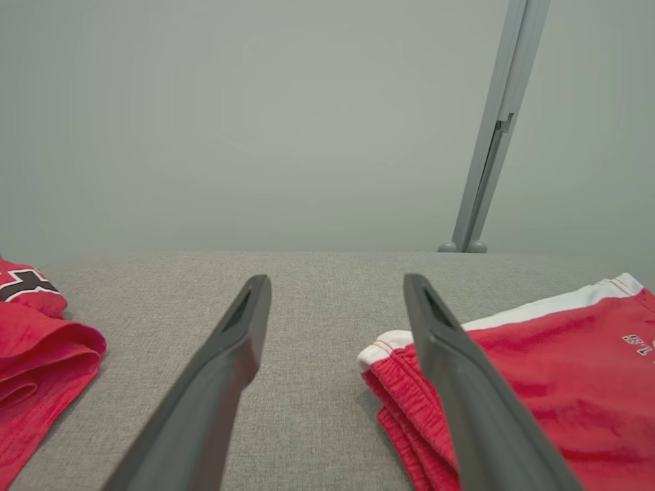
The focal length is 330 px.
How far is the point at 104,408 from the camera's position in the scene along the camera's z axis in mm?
203

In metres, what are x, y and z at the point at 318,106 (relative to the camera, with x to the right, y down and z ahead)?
(-0.014, -0.237, 0.585)

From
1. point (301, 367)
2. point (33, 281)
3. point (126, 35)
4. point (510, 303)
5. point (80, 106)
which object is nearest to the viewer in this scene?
point (301, 367)

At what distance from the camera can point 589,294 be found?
0.974ft

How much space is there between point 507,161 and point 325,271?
0.495 metres

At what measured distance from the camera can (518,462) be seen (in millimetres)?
50

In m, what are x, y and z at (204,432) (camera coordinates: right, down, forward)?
(-0.022, 0.034, 0.060)

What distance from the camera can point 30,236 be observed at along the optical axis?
0.683m

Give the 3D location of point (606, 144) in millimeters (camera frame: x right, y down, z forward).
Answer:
(550, -200, 625)

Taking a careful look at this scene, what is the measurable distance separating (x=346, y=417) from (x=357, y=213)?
0.512 meters

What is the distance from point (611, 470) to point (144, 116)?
708 millimetres

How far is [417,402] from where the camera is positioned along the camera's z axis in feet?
0.534

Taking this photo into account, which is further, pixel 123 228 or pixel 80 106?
pixel 123 228

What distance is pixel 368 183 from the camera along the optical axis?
65.1cm

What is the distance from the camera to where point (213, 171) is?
633mm

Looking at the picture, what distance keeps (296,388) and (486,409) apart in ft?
0.576

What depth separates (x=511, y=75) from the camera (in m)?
0.575

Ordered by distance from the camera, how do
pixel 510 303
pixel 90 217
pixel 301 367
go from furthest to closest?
pixel 90 217 → pixel 510 303 → pixel 301 367

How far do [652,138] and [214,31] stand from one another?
2.720ft

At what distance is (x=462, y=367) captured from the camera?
6.9 cm

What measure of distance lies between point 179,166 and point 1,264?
39.8cm

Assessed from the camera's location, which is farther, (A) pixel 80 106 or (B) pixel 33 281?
(A) pixel 80 106
